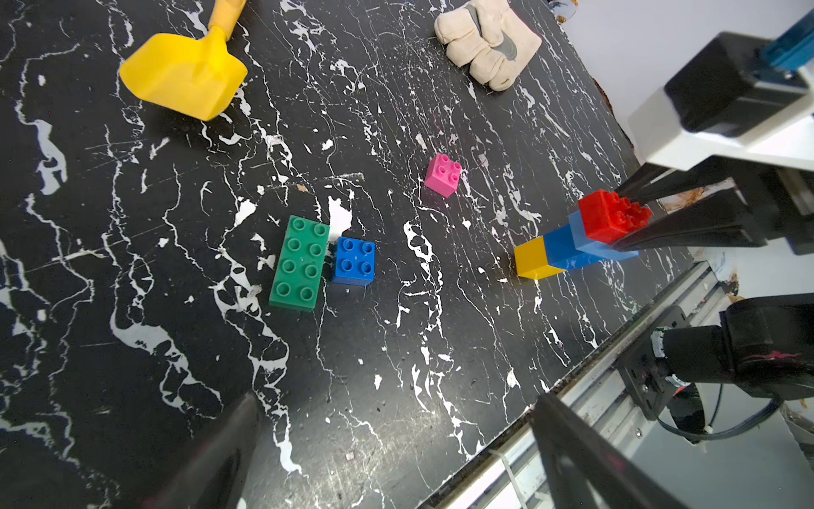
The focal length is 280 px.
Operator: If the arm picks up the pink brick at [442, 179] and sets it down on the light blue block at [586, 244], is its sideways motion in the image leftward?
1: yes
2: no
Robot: 2
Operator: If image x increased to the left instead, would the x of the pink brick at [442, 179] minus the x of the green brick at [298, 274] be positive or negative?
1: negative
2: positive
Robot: 1
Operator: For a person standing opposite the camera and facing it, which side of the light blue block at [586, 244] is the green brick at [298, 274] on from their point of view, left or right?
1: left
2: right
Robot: 2
